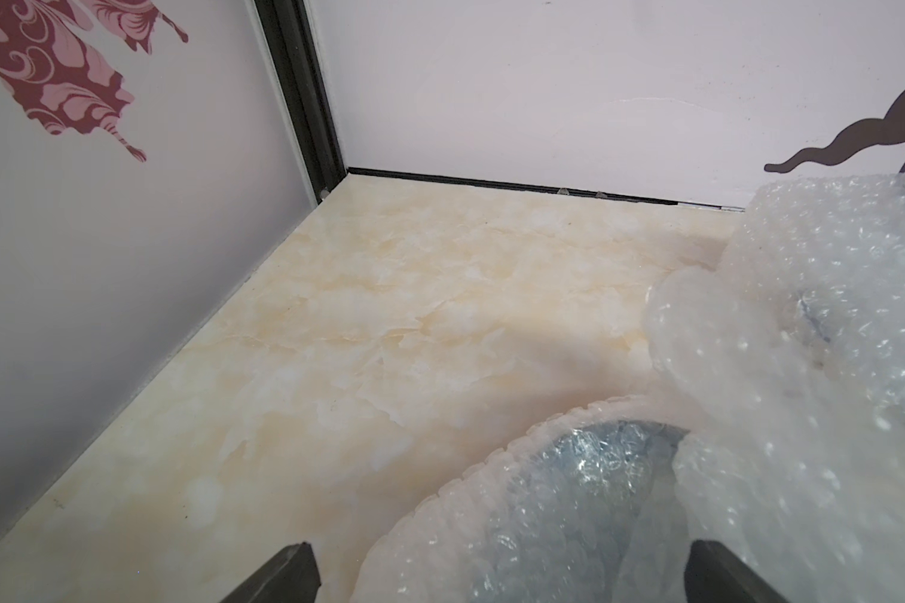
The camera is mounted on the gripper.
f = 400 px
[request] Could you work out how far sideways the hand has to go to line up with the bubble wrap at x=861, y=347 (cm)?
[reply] right by 16.0 cm
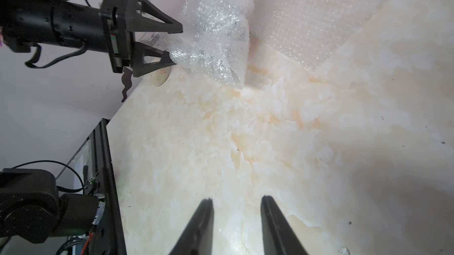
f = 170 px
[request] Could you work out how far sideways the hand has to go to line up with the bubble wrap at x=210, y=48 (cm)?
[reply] left by 4.6 cm
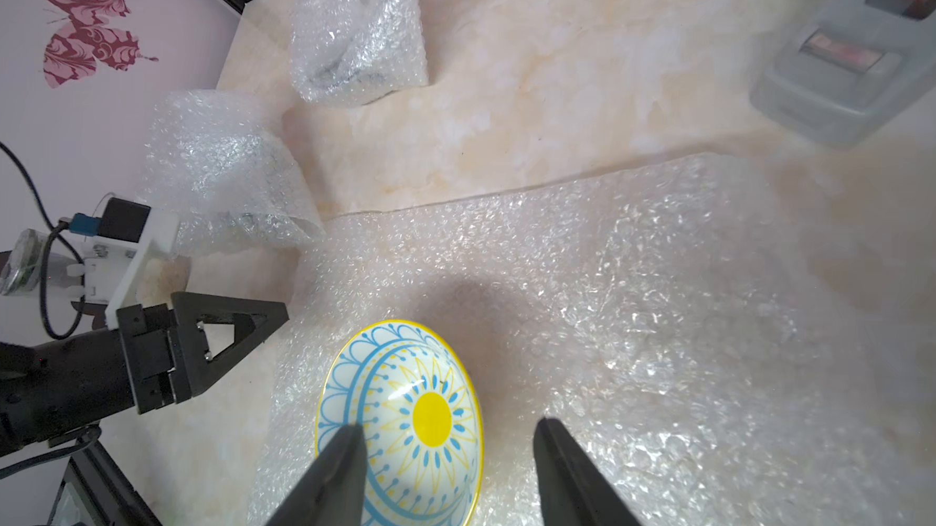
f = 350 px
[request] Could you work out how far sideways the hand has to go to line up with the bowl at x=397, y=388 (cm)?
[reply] left by 3.9 cm
